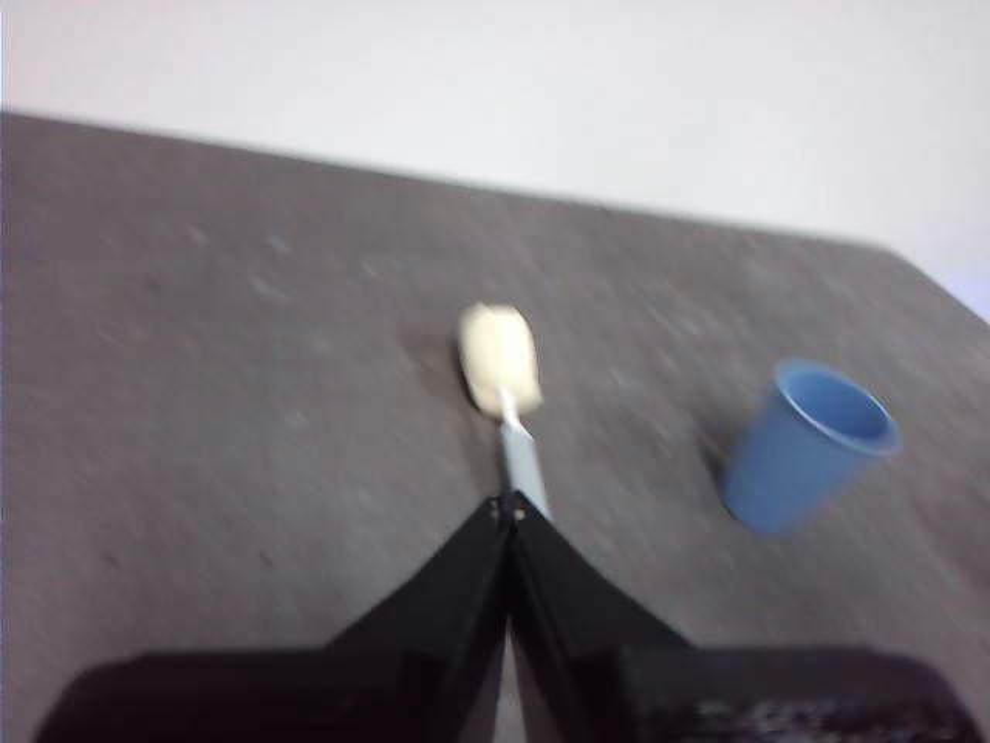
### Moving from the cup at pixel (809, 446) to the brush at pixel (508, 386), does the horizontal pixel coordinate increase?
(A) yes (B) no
(B) no

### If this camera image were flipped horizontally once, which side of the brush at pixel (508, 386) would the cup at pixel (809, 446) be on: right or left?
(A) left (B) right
(A) left

